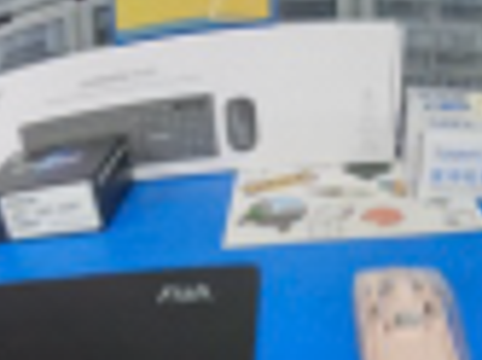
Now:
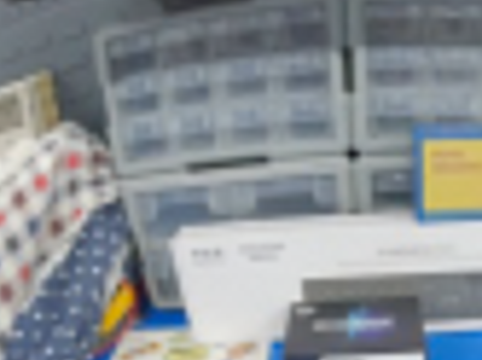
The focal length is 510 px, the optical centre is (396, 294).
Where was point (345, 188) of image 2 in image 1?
[72, 30]
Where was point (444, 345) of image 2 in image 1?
[158, 191]
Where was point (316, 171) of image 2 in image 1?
[48, 18]
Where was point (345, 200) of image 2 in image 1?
[72, 42]
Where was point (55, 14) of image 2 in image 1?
out of view
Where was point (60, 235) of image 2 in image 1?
out of view
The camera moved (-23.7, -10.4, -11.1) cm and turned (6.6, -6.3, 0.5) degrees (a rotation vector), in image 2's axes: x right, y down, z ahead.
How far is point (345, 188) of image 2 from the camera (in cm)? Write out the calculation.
In image 1: (72, 30)
Lens distortion: too large to triangulate
Estimated depth: about 57.0 cm
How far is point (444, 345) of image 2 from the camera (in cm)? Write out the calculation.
In image 1: (158, 191)
Lens distortion: too large to triangulate
Estimated depth: about 58.5 cm
